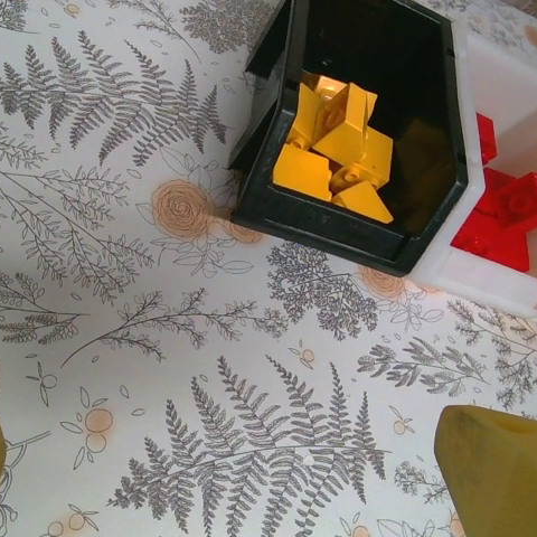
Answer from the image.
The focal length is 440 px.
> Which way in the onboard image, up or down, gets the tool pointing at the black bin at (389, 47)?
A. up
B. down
A.
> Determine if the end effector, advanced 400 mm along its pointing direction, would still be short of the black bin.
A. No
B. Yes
A.
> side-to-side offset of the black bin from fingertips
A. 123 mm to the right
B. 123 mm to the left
A.
